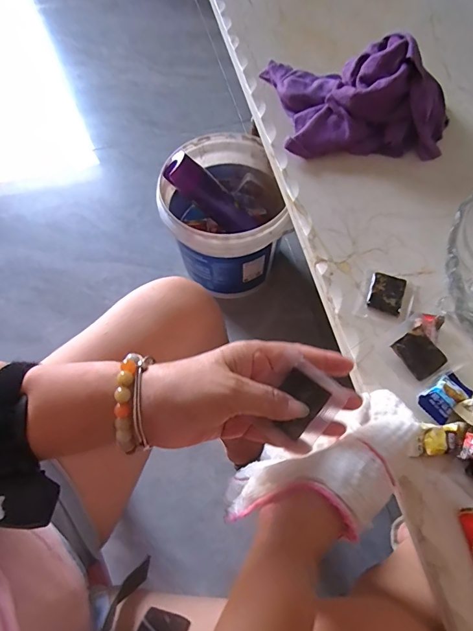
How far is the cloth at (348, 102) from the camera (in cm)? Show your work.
Edge pixels: (261, 79), (435, 79)
Actual size ≈ 21.5 cm
Size in pixels = 435 - 261 = 174 px
Focal length ≈ 400 px
Distance from the camera = focal length × actual size / size in pixels = 400 × 21.5 / 174 = 49.4 cm
